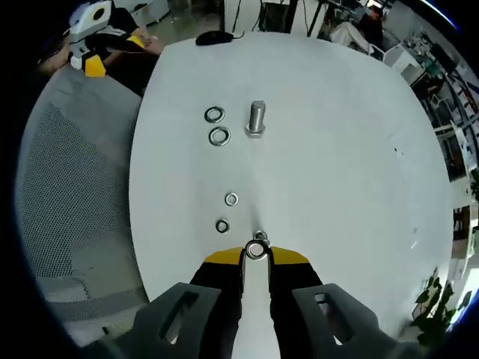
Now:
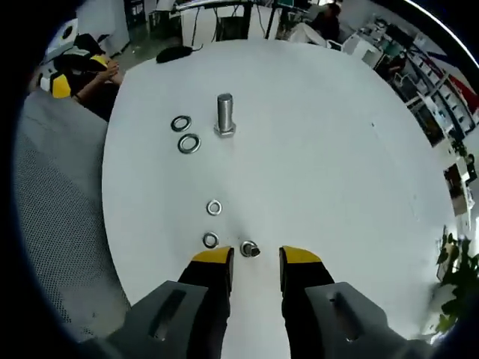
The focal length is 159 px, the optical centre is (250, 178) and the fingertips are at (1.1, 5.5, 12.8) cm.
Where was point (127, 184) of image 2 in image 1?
[155, 164]
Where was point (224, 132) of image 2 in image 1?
[254, 132]
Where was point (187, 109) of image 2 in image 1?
[221, 100]
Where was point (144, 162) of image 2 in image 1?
[174, 146]
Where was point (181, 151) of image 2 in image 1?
[211, 142]
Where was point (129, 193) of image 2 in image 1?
[156, 172]
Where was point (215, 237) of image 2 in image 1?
[226, 224]
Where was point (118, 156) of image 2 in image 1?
[149, 136]
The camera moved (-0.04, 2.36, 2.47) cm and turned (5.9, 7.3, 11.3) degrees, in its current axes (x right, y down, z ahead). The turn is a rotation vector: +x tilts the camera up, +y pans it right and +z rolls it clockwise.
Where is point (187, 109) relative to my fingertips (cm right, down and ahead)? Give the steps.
Same point in image 1: (221, 100)
Lens distortion: too large to triangulate
Depth by eye ≈ 24.9 cm
Right of the camera ≈ -11.3 cm
Down from the camera ≈ -12.3 cm
Offset = (right, down, depth) − fingertips = (-11.3, -12.3, 24.9) − (1.1, 5.5, 12.8) = (-12.4, -17.8, 12.1) cm
Would the fingertips close on that exact spot? no
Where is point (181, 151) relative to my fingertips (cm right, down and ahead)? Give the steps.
Same point in image 1: (211, 142)
Lens distortion: too large to triangulate
Depth by eye ≈ 21.4 cm
Right of the camera ≈ -10.1 cm
Down from the camera ≈ -3.9 cm
Offset = (right, down, depth) − fingertips = (-10.1, -3.9, 21.4) − (1.1, 5.5, 12.8) = (-11.2, -9.4, 8.6) cm
Would the fingertips close on that exact spot? no
